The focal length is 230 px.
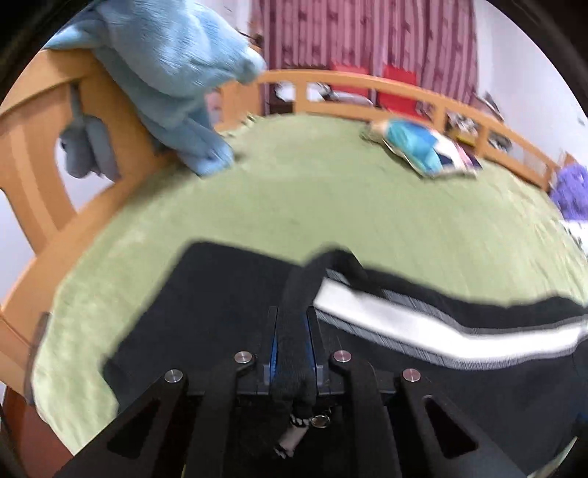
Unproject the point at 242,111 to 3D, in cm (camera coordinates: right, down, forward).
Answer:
(-21.3, -64.4, 84.8)

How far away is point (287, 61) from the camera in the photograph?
1594 mm

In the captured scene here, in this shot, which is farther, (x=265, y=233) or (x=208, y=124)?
(x=208, y=124)

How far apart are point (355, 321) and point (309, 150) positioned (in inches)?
20.95

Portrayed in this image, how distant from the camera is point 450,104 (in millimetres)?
651

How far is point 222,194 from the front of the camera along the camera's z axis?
39.6 centimetres

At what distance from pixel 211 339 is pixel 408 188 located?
1.565 ft

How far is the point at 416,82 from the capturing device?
1.369 metres

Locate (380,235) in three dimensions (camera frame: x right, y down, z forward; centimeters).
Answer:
(13.0, -3.0, 31.2)

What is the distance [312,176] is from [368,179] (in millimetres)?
123

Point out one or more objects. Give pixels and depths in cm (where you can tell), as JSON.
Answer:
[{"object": "wooden bed rail", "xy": [32, 147]}, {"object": "blue plush toy", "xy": [166, 84], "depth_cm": 24.2}, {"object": "pants", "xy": [441, 350], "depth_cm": 15.5}]

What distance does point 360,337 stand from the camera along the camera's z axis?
17.7cm

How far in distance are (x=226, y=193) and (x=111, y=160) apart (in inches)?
10.92

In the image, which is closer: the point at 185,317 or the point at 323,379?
the point at 323,379

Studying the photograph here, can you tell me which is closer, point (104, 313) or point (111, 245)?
point (104, 313)

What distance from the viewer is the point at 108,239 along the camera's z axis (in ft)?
0.962

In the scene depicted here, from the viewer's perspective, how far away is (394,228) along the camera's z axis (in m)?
0.327

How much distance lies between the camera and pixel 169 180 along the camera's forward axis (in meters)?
0.449
